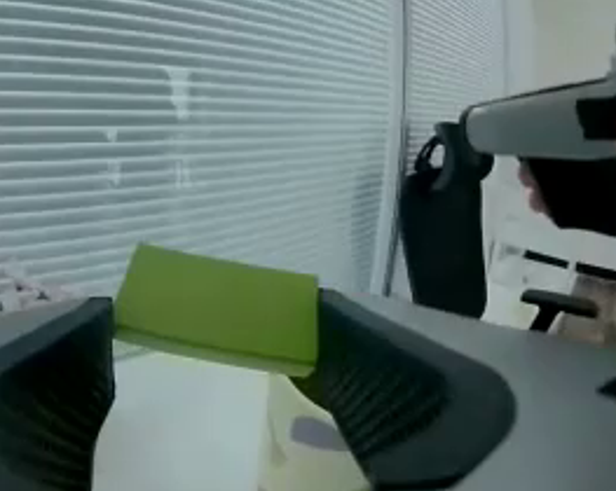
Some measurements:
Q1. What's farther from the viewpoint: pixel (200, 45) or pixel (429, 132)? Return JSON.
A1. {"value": "pixel (429, 132)"}

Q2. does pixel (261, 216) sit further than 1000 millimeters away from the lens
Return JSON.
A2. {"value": false}

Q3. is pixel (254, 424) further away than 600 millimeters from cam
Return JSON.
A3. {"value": false}

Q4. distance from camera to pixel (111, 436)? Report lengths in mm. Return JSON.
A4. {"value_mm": 397}

